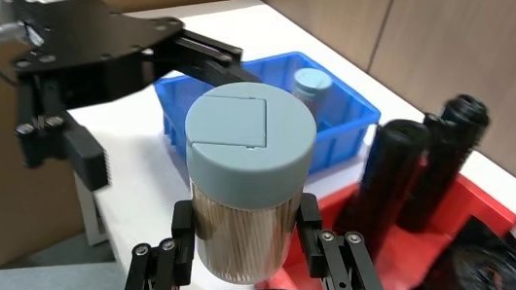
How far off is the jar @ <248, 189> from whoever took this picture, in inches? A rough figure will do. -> 5 inches.
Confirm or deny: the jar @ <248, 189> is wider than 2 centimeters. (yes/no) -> Yes.
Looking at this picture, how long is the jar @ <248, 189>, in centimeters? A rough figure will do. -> 8 centimeters.
